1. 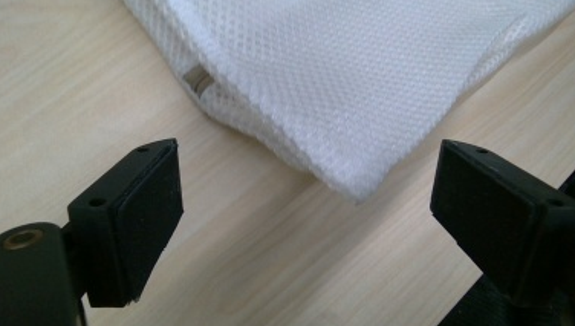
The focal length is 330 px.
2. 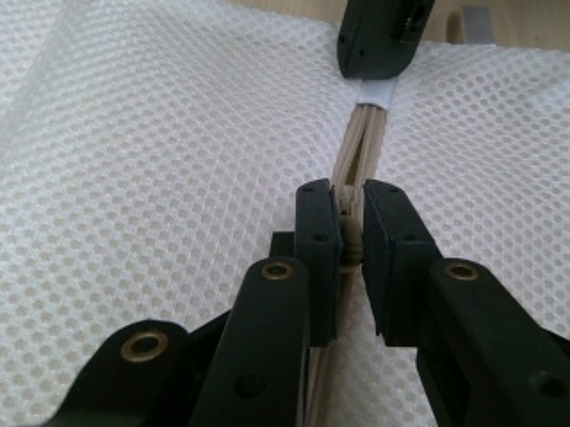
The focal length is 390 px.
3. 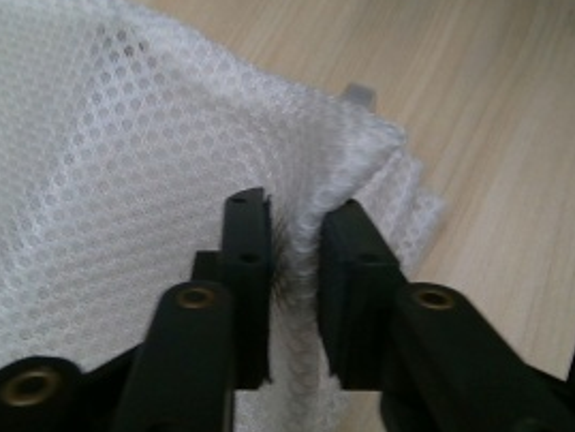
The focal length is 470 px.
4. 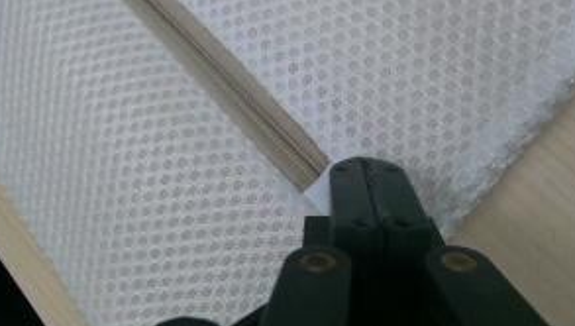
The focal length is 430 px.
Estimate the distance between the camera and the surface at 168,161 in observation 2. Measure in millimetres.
130 millimeters

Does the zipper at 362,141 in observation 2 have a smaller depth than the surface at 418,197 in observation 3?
Yes

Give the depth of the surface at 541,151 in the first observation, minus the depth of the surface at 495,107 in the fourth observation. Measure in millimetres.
84 millimeters

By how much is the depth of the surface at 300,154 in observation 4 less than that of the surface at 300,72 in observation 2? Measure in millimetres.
27 millimeters

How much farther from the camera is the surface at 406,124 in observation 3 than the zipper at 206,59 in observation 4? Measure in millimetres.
37 millimeters

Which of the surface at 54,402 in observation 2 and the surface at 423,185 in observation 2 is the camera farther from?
The surface at 423,185 in observation 2

